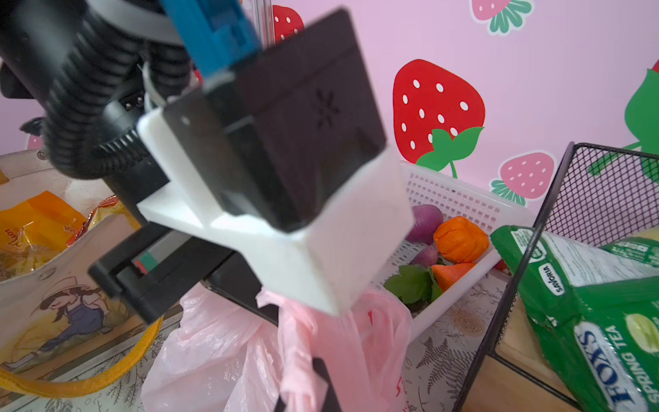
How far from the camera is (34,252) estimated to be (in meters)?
0.31

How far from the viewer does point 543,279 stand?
0.21 meters

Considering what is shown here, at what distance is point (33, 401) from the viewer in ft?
0.99

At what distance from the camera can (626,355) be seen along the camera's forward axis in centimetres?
16.0

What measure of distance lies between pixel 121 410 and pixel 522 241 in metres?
0.43

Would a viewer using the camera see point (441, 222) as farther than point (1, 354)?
Yes

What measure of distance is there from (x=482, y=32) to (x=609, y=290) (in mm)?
381

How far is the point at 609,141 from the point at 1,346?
0.68 m

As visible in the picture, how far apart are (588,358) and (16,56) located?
1.012 feet

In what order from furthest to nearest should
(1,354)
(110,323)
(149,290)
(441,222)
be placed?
(441,222), (110,323), (1,354), (149,290)

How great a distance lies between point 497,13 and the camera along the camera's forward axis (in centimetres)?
41.7

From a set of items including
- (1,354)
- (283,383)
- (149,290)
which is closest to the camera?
(283,383)

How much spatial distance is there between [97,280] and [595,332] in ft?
0.80

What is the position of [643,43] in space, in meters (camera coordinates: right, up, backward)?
(0.328, 0.160, -0.336)

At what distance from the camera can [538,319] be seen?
197 millimetres

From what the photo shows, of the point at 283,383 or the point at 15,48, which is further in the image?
the point at 15,48

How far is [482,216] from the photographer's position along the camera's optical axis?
49.0cm

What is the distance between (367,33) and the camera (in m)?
0.57

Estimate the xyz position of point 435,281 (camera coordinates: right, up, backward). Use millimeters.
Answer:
(132, -91, -379)

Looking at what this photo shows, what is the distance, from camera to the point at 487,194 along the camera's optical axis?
491mm

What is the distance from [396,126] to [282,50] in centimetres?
57.5

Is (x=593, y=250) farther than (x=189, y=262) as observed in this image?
Yes

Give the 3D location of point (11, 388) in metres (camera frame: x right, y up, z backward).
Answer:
(-0.270, -0.145, -0.219)
